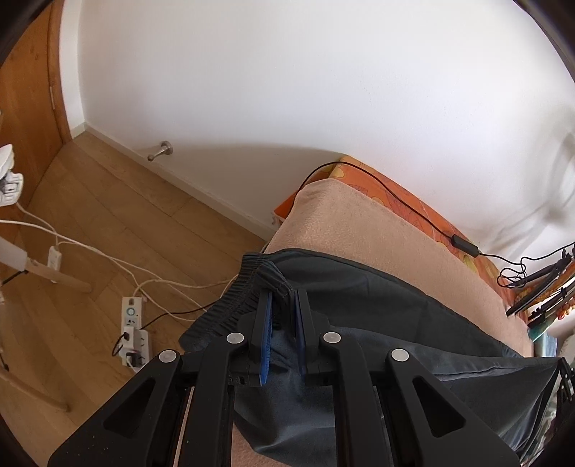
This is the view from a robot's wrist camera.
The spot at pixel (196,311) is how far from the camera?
Depth: 0.474 meters.
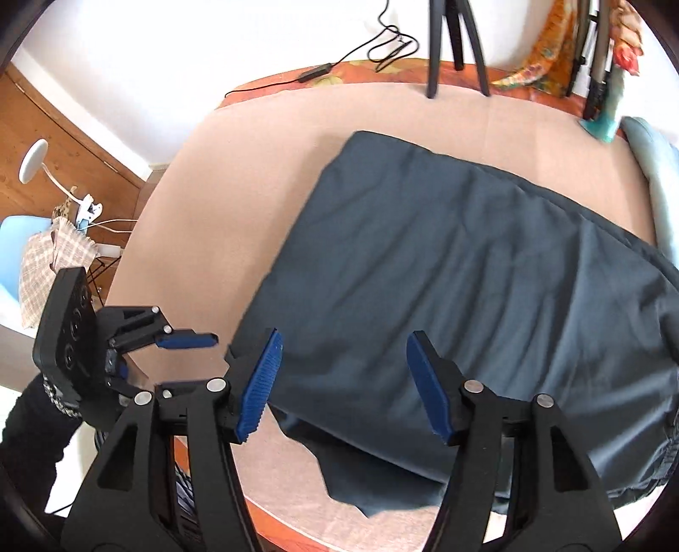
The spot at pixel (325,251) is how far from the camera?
Depth: 0.211 meters.
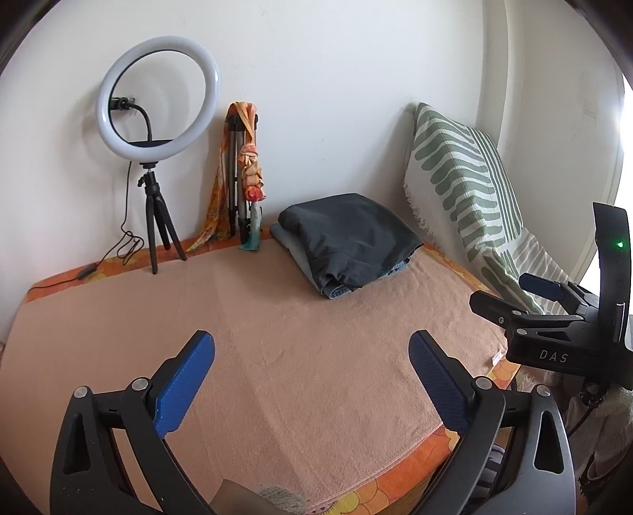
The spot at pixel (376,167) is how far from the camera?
Depth: 0.728 meters.
